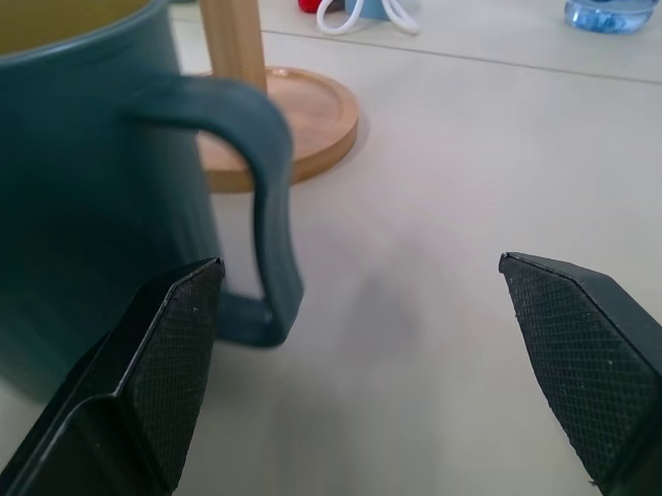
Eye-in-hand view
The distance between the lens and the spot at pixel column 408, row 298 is 159 mm.
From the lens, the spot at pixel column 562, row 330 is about 75 mm away.
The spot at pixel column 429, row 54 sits 356 mm from the camera.
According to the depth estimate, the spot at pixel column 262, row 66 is 226 mm from the camera.
